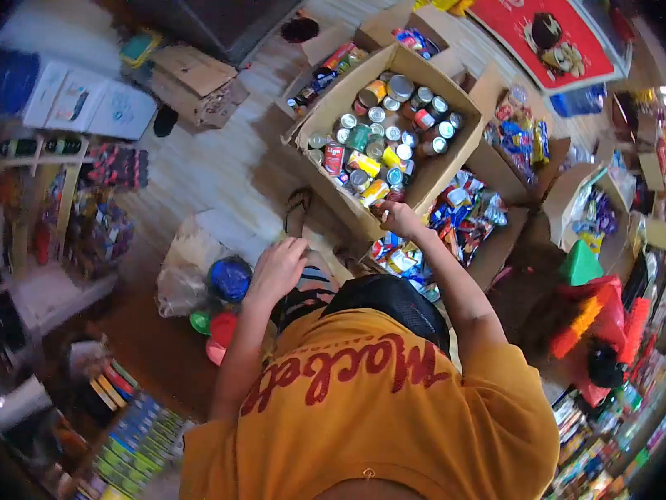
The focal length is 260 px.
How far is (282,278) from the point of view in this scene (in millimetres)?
390

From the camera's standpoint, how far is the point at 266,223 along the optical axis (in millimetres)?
1171

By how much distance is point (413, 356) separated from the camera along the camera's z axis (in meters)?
0.244

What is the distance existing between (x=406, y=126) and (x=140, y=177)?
4.476 feet

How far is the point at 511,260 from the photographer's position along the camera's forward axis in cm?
89.4

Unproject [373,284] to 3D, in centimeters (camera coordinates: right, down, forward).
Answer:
(6.8, 5.7, 42.3)

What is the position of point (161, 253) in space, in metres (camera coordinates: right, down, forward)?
(-0.976, 0.019, 1.217)

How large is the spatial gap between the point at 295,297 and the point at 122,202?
4.173 feet

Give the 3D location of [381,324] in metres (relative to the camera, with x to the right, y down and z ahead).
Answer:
(0.068, 0.105, 0.345)

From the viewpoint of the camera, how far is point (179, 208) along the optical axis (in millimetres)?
1169

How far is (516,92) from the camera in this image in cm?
68.5

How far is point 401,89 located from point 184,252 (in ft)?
3.183

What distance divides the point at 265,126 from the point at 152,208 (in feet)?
2.522

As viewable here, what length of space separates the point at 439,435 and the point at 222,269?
2.919 ft

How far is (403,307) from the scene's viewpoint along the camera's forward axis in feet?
1.218

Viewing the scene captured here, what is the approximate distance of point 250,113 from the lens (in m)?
1.096

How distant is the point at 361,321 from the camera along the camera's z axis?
1.198 feet
